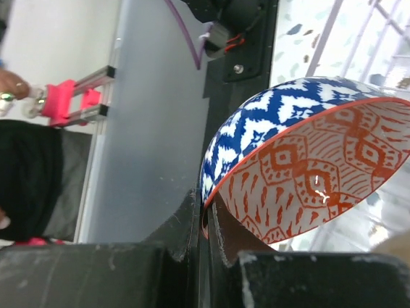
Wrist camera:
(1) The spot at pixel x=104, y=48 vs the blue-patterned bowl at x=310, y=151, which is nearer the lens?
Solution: blue-patterned bowl at x=310, y=151
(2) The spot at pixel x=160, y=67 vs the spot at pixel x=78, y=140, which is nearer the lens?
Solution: spot at pixel x=160, y=67
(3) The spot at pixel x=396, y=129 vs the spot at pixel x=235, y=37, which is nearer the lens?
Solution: spot at pixel x=396, y=129
